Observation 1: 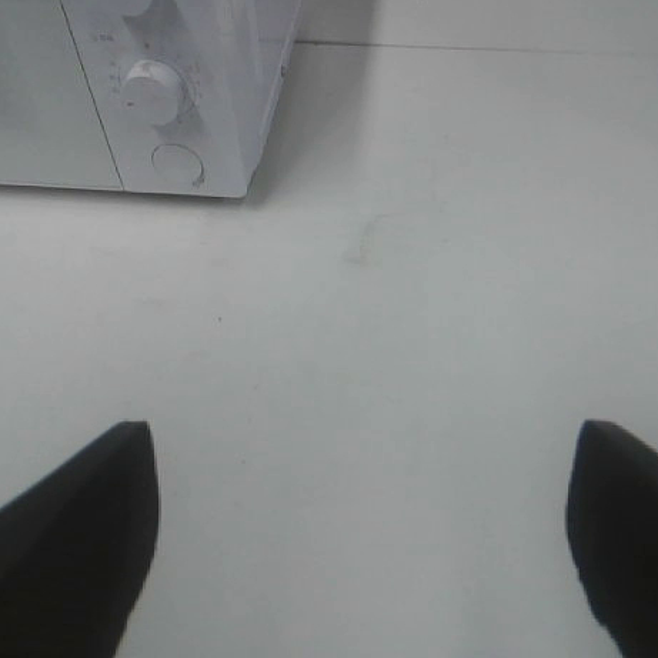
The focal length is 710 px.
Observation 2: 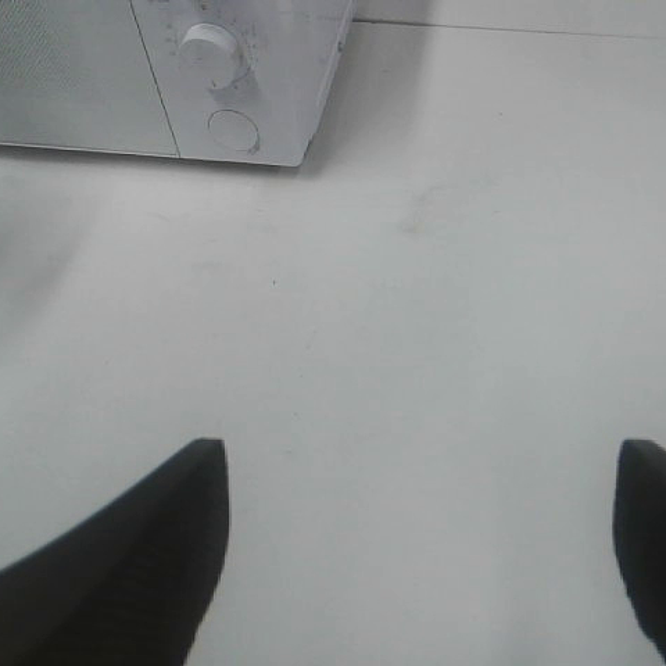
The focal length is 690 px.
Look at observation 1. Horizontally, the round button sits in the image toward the left.
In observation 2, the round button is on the left.
